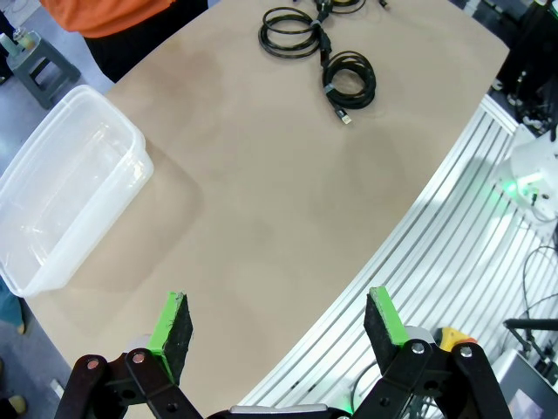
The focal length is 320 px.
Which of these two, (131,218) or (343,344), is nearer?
(131,218)

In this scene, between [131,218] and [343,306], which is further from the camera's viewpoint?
[343,306]

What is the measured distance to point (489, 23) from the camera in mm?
1703

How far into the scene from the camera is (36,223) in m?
0.490

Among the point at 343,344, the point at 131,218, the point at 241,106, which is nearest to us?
the point at 131,218

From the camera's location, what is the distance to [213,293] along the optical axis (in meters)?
0.469

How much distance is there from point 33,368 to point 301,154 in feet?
5.971

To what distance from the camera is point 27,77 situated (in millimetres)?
1278

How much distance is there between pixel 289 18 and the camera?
23.11 inches

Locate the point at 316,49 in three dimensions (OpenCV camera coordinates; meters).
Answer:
(0.077, -0.329, 0.565)

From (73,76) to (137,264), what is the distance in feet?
5.988

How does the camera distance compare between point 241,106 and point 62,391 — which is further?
point 62,391

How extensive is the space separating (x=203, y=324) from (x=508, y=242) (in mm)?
697

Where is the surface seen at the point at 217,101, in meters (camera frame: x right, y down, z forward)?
(-0.111, -0.207, 0.545)

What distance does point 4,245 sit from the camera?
413 millimetres

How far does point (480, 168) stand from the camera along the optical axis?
660 millimetres

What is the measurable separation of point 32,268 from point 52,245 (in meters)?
0.061

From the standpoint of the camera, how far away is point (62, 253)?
0.386m

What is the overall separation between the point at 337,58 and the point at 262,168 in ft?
0.841

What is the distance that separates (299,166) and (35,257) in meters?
0.517

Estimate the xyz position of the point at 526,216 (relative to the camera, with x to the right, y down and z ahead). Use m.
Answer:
(0.627, 0.004, 0.626)

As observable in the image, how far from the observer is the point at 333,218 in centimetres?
49.2

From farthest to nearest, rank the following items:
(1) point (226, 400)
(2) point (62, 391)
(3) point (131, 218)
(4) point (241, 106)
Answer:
(2) point (62, 391)
(4) point (241, 106)
(3) point (131, 218)
(1) point (226, 400)
